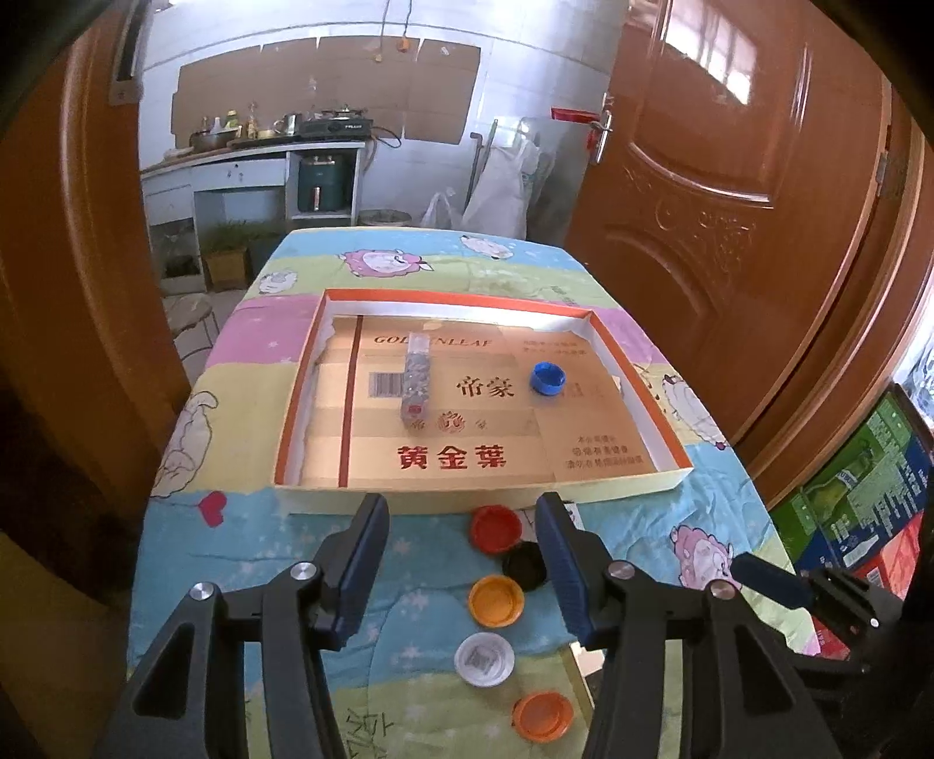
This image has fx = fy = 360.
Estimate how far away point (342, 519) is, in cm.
20.2
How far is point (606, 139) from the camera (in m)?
0.767
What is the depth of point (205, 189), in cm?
108.5
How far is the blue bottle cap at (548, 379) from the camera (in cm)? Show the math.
Actual size ≈ 3.2 cm
Edge pixels: (531, 371), (563, 387)
Apparent size = √((563 − 531)² + (387 − 371)²) = 36 px
Depth = focal length × actual size ÷ apparent size = 360 × 3.2 ÷ 36 = 32.0 cm
